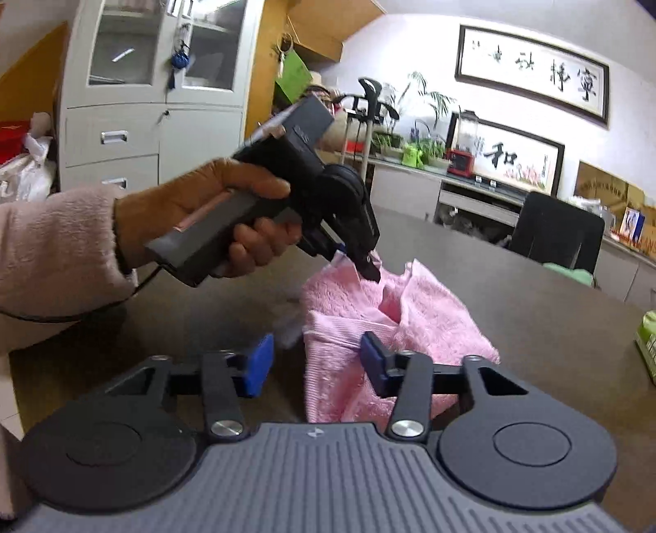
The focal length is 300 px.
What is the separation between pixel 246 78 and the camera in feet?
3.85

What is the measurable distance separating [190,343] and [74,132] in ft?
3.37

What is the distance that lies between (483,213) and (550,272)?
107.6 cm

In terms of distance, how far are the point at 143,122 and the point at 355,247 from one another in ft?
3.53

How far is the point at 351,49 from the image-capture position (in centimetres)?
215.0

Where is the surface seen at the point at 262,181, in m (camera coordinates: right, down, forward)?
(-0.043, -0.065, 0.221)

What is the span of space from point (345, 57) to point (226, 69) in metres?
1.57

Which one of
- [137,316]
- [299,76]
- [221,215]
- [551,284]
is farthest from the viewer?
[299,76]

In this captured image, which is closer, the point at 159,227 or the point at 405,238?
the point at 159,227

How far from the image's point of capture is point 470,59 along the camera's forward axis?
164.3cm

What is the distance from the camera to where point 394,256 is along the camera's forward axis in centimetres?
47.5

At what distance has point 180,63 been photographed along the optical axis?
88.7cm

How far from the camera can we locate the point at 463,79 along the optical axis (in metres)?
1.73

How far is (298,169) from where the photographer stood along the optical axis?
0.23 metres

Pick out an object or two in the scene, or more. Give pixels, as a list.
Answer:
- towel (431, 311)
- pink sleeve (53, 245)

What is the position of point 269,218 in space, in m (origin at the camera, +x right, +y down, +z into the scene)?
(-0.041, -0.040, 0.242)

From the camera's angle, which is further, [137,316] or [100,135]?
[100,135]

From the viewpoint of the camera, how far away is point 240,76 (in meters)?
1.15
